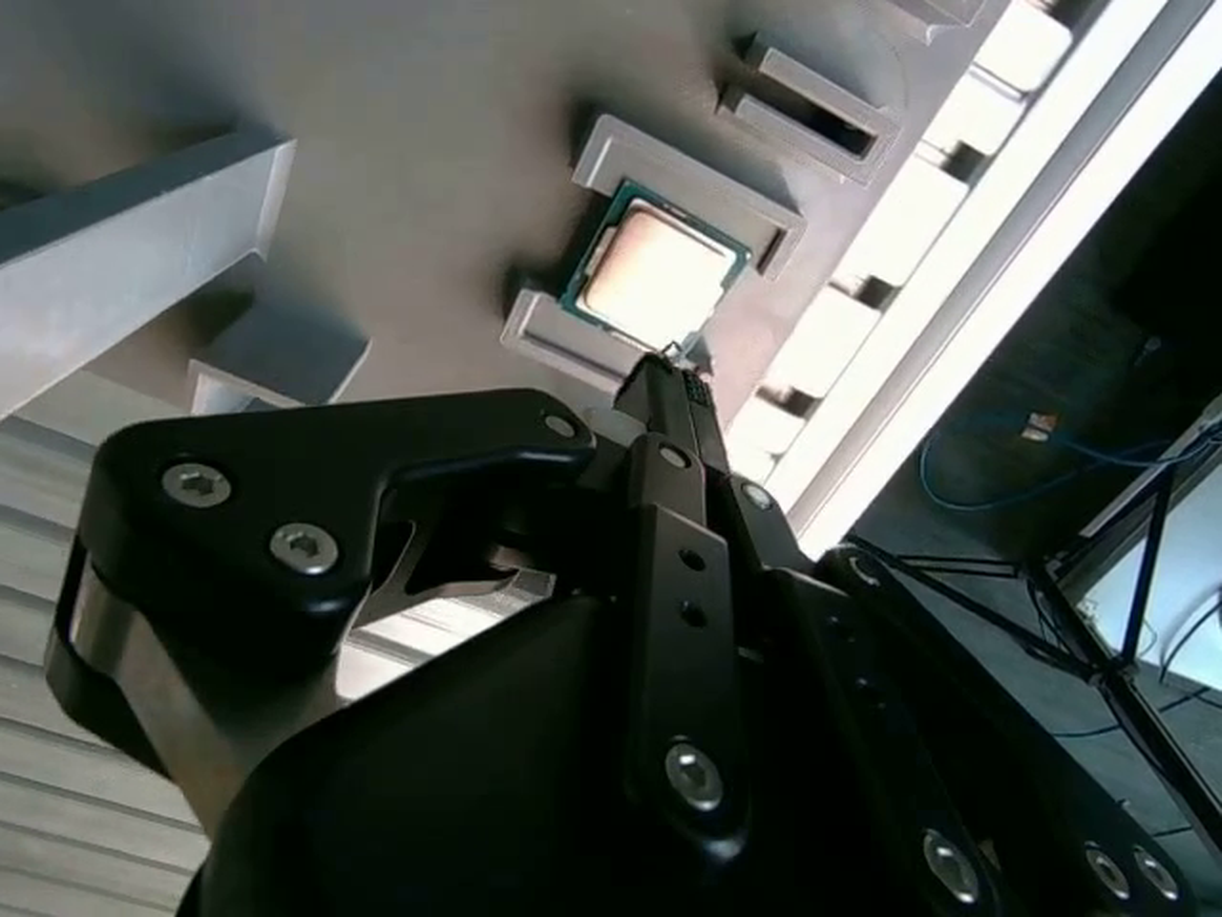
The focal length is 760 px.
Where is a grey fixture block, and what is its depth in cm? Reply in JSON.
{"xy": [617, 153], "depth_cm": 18.0}
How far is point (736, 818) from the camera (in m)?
0.062
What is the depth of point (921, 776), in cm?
7.4
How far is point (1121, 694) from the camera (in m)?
0.971
